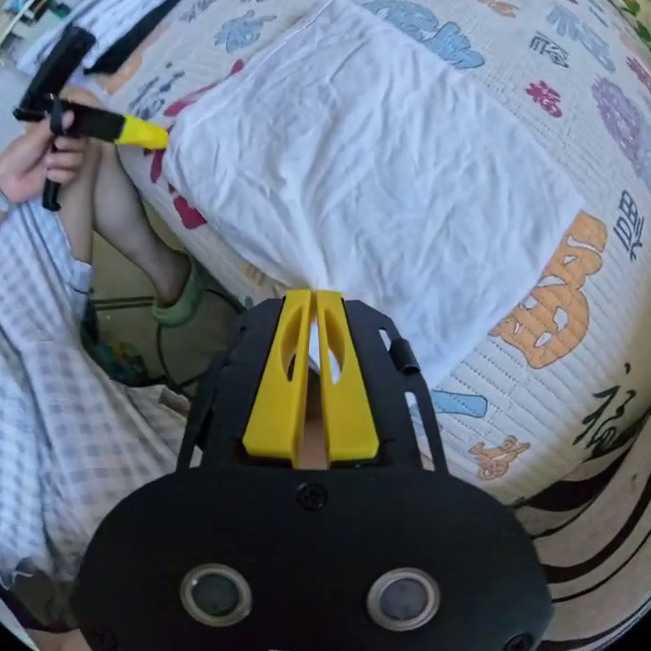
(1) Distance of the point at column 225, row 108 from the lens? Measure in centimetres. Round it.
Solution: 17cm
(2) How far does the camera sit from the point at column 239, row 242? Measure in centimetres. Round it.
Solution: 19cm
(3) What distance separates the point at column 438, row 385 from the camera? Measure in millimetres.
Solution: 175mm
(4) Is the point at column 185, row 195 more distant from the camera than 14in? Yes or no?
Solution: No
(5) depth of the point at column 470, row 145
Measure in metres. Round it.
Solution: 0.15m
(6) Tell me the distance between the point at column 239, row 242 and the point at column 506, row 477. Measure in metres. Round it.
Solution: 0.31m
